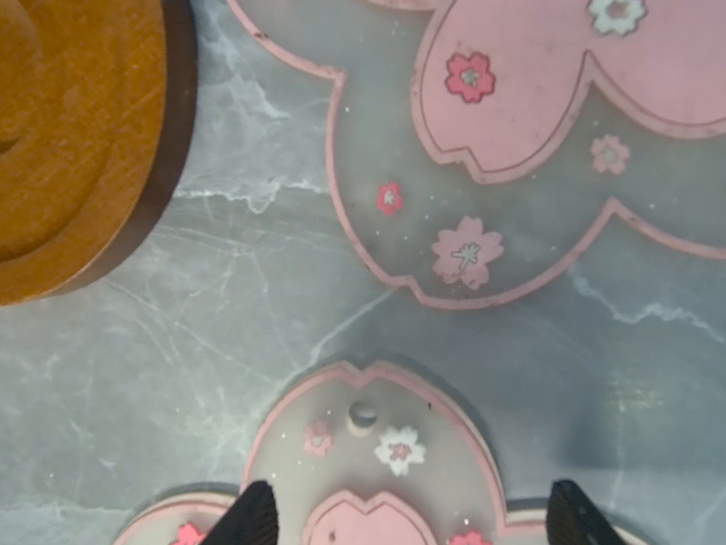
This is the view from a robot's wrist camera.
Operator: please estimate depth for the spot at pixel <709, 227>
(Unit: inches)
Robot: 3.5 inches.
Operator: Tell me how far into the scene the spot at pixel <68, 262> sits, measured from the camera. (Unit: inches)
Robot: 4.7 inches.
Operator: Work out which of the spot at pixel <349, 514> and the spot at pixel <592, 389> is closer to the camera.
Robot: The spot at pixel <592, 389>.
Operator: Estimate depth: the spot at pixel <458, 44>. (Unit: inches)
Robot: 3.8 inches.
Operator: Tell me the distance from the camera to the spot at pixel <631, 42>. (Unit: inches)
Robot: 3.4 inches.
